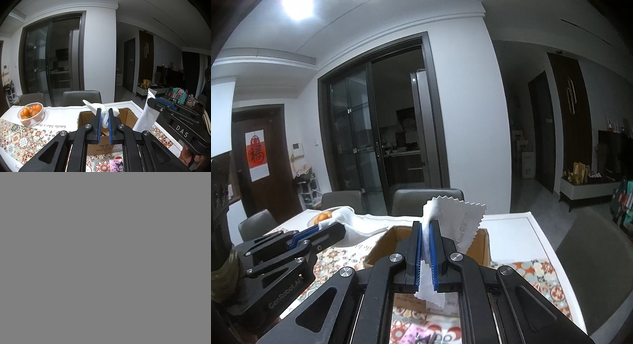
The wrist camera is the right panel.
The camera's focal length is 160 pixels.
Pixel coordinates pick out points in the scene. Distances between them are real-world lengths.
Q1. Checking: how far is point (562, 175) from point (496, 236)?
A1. 7.3 ft.

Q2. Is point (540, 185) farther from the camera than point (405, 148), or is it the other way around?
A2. Point (405, 148).

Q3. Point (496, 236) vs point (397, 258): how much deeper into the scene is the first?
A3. 1.4 ft.

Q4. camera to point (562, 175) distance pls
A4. 5.8 ft.

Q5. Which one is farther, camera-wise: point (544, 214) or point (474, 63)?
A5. Point (544, 214).

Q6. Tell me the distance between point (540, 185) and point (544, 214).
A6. 4.0 ft.

